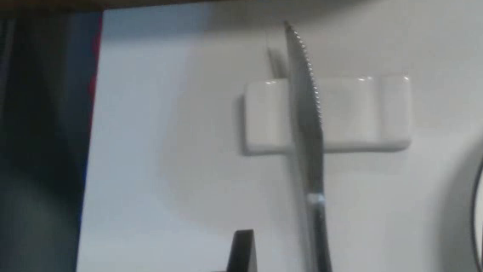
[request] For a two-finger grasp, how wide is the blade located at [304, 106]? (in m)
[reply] 0.018 metres
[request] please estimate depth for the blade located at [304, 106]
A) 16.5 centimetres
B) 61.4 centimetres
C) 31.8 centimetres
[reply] C
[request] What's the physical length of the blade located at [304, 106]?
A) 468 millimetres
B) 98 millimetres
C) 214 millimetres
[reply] B
